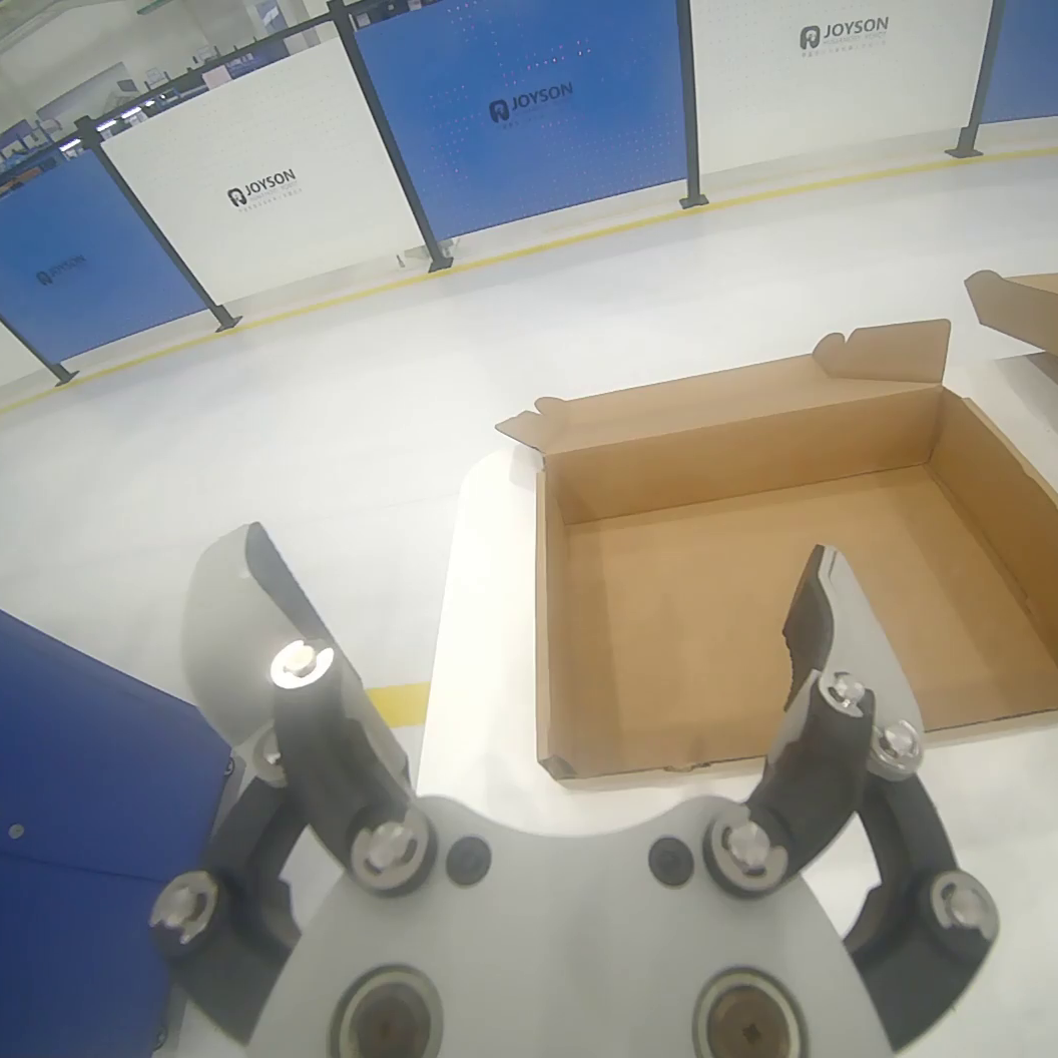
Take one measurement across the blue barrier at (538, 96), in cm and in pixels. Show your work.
Physical span ≈ 143.4 cm
Edges: (394, 132), (679, 61)
Span in pixels = √((679 - 394)² + (132 - 61)²) = 294 px
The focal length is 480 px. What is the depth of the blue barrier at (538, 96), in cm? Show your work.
Distance = focal length × physical span / span in pixels = 480 × 143.4 / 294 = 234.1 cm
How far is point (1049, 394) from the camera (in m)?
0.401
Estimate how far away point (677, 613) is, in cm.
34.6
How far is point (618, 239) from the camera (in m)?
2.553
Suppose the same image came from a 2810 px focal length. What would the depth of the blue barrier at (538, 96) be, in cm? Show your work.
Distance = focal length × physical span / span in pixels = 2810 × 143.4 / 294 = 1370.6 cm
